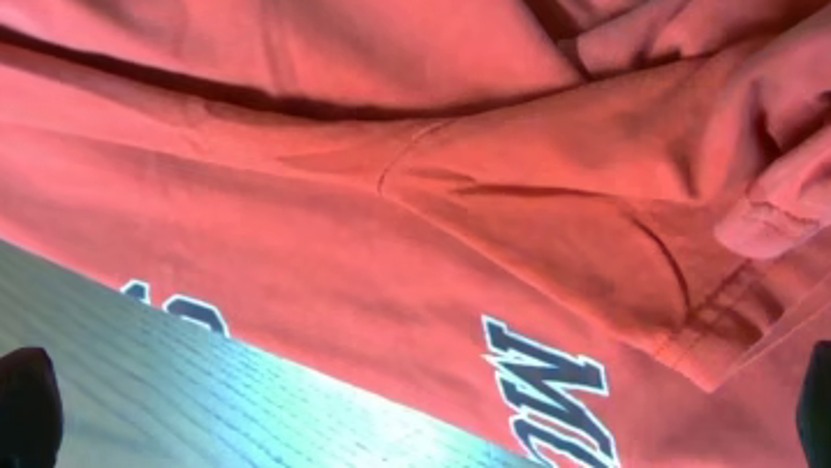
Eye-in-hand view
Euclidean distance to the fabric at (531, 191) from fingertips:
6 inches
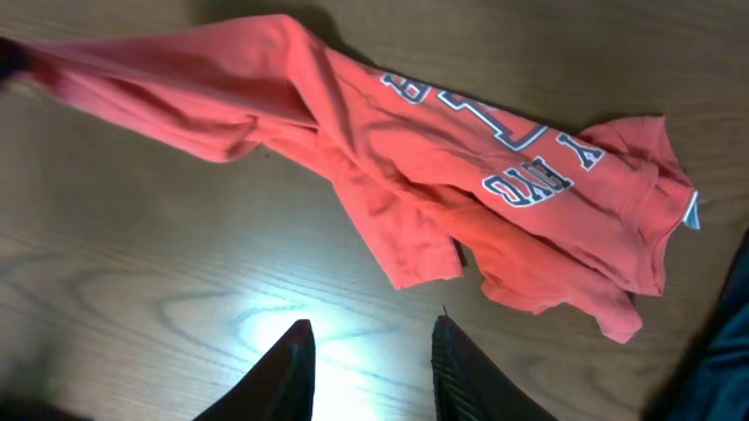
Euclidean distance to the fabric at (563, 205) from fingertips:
13 inches
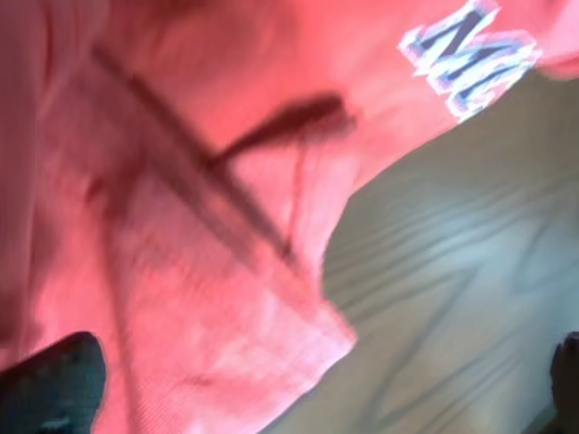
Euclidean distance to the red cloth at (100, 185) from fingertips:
3 inches
